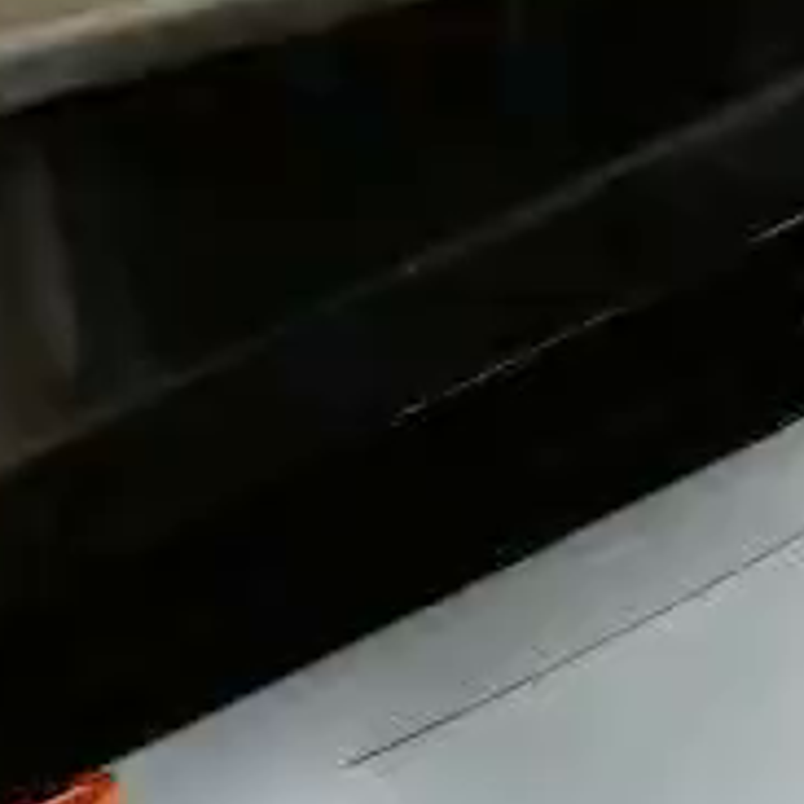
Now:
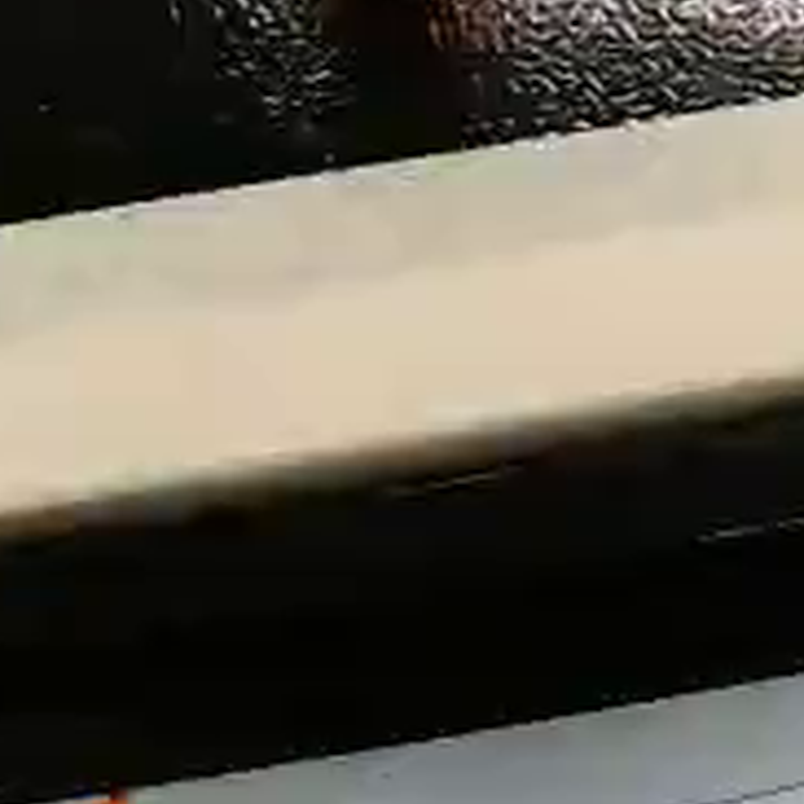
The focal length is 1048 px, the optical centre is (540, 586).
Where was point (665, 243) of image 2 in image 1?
out of view
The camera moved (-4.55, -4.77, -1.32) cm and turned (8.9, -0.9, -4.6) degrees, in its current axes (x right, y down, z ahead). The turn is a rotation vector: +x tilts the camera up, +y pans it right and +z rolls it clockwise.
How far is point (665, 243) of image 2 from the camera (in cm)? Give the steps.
Match in image 1: out of view, so can't triangulate
Depth ≈ 17.0 cm
